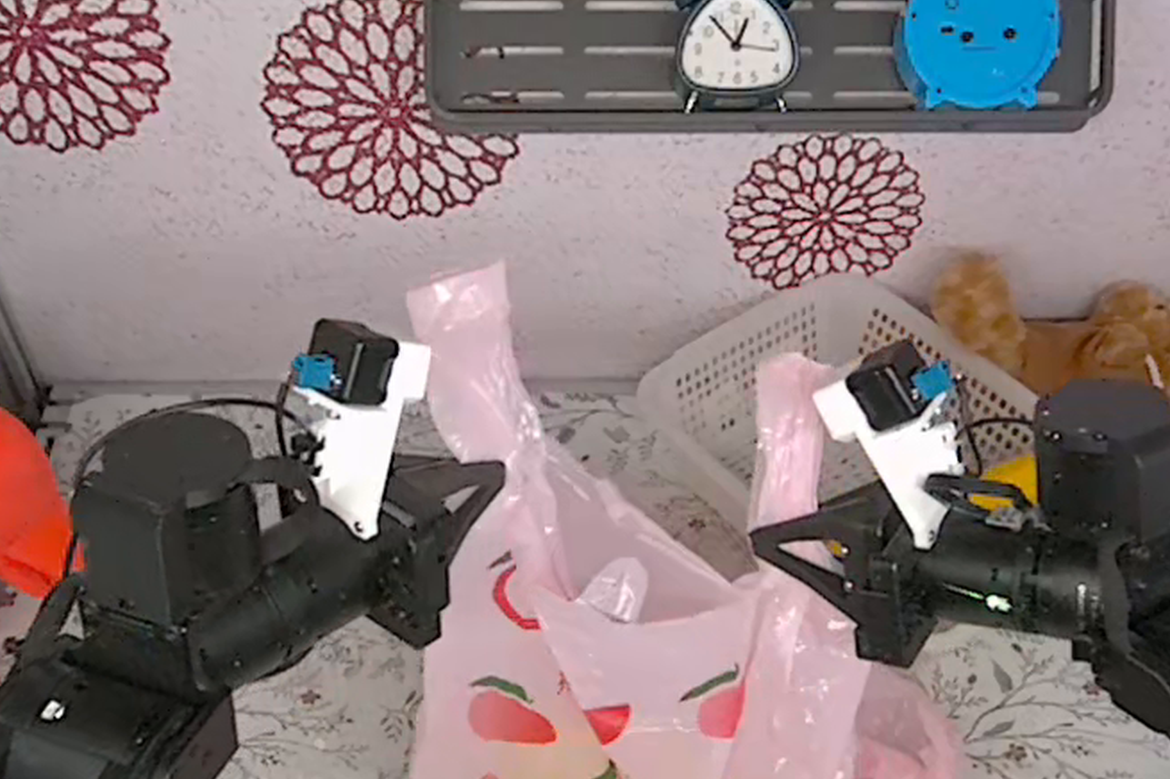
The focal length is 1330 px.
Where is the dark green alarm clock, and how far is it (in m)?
(736, 41), 0.918 m
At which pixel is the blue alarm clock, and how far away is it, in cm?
(981, 11), 91.5 cm
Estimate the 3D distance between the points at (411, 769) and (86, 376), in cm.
67.5
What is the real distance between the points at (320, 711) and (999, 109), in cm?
66.5
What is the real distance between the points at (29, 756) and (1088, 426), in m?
0.44
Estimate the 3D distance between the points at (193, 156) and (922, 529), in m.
0.73
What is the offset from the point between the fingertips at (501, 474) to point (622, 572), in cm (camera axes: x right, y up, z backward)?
6.2, -5.0, 3.1
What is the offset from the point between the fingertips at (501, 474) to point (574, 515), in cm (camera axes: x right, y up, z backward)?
3.7, -2.1, -7.4
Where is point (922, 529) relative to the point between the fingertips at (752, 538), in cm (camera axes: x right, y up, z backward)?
7.3, 0.5, 7.1
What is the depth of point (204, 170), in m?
1.10
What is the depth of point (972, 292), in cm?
108.4
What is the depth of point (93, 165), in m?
1.09
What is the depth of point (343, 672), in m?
1.04
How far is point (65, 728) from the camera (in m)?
0.50
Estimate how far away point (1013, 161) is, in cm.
110.8
